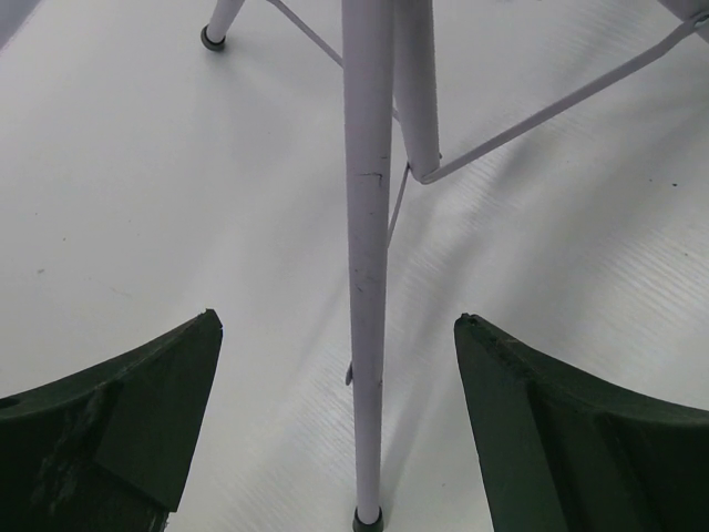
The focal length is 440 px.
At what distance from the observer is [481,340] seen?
0.120 m

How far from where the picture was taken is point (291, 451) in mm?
304

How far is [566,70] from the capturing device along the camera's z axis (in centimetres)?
31.4

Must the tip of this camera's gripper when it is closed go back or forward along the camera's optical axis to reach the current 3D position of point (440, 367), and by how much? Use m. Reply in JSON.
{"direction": "forward", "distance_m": 0.147}

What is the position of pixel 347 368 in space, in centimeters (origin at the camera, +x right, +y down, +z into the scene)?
(-0.7, 6.9, 30.7)

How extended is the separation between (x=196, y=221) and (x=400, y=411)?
21.7cm

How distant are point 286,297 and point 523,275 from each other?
0.170 meters

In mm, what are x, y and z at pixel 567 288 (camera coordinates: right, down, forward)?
(141, 12, 289)

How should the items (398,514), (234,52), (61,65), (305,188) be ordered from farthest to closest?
(61,65) > (234,52) > (305,188) > (398,514)

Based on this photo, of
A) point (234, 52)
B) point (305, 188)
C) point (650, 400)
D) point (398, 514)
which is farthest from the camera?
point (234, 52)

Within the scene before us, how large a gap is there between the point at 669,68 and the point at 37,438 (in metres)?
0.395

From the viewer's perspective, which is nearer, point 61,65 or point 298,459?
point 298,459

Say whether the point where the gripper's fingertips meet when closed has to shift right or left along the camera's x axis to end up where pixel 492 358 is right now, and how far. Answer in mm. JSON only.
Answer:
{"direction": "right", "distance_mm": 41}

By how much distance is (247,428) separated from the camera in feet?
1.027

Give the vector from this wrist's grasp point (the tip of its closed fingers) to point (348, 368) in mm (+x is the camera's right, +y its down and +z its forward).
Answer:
(0, 50, 158)

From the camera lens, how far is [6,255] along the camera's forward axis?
14.96 inches

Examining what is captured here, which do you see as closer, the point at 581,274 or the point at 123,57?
the point at 581,274

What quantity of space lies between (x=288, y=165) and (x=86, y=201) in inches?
7.27

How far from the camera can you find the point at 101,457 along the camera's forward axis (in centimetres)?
8.1

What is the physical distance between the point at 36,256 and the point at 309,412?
27.9cm

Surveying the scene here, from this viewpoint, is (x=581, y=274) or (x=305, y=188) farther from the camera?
(x=305, y=188)

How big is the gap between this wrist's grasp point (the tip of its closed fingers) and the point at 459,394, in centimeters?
17.2

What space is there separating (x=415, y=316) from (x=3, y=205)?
1.259ft

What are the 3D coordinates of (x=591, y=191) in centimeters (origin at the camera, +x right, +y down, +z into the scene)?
(16.1, -5.5, 29.7)

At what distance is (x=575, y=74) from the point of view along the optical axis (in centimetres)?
31.3

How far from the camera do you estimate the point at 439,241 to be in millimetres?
311

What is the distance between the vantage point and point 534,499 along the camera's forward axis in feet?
0.283
